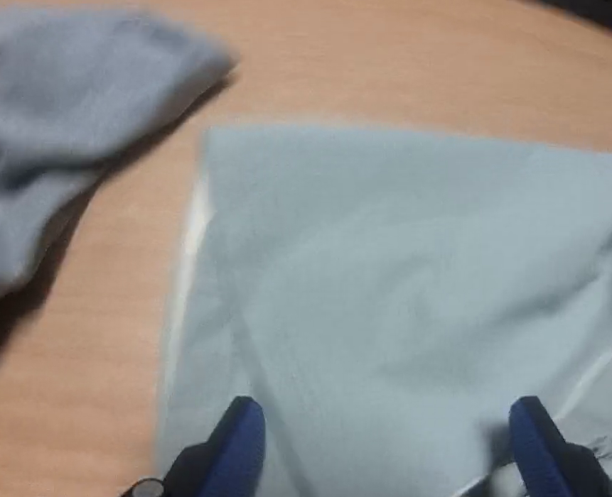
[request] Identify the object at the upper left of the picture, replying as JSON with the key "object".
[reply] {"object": "crumpled grey cloth"}
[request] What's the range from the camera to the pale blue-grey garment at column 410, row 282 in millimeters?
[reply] 146mm.
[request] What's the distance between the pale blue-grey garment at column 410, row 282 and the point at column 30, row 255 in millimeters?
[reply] 135mm.
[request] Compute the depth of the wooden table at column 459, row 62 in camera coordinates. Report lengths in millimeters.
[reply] 218mm.
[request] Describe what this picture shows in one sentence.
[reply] A slightly blurry view from above a gripper shows a pale blue-grey piece of fabric lying on a light brown wood-grain surface, with a darker grey crumpled cloth beside it.
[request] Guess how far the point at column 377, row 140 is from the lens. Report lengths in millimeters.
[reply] 170mm.
